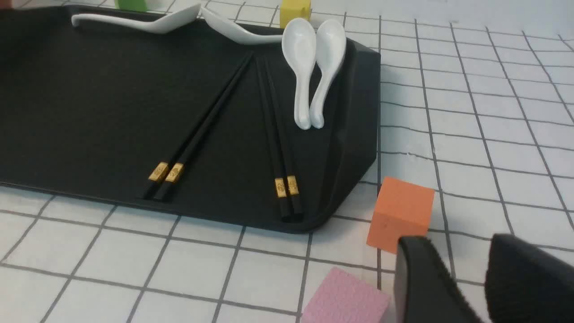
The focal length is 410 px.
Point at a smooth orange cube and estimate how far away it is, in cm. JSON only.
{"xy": [400, 212], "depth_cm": 26.4}
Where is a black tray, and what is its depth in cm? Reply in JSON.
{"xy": [89, 112], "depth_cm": 37.2}
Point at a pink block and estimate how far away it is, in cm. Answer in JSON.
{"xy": [345, 298], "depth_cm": 22.2}
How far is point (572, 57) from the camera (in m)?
0.506
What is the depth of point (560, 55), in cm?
50.9
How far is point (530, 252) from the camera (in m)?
0.103
